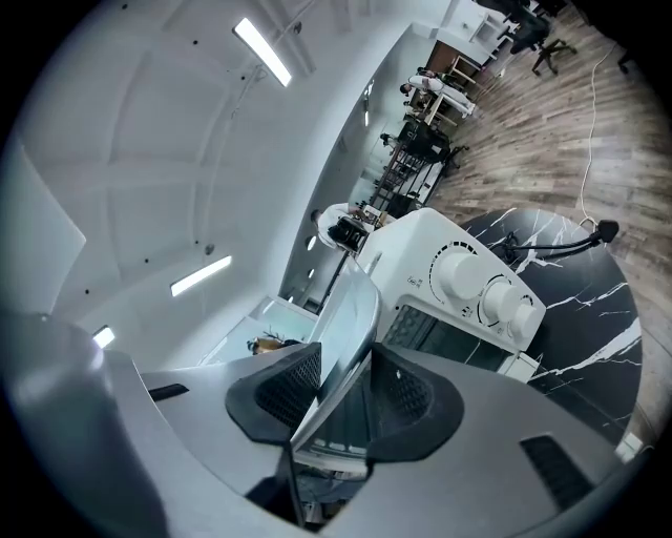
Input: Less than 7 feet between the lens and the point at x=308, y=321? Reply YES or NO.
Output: NO.
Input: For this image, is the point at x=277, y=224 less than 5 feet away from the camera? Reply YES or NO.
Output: NO.
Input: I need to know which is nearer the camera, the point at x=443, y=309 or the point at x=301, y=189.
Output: The point at x=443, y=309.
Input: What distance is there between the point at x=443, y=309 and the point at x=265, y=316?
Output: 12.7 feet.
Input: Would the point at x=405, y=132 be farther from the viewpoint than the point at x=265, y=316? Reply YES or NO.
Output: NO.
